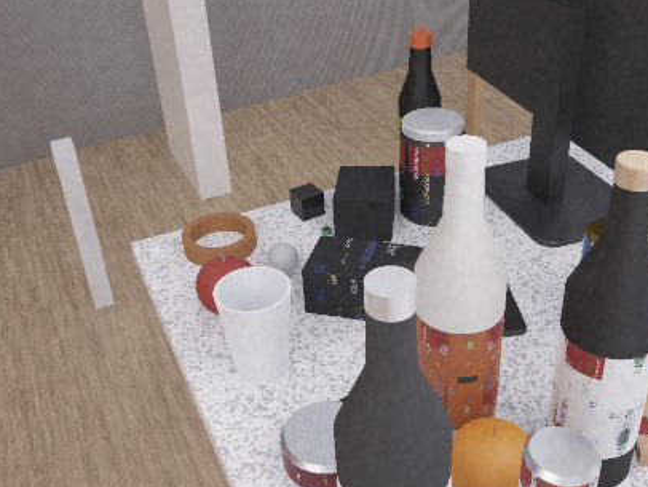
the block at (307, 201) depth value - 104 centimetres
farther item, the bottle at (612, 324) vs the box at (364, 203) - the box
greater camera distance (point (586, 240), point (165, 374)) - point (165, 374)
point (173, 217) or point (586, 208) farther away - point (173, 217)
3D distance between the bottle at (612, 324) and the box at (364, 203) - 46 centimetres
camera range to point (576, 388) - 61 centimetres
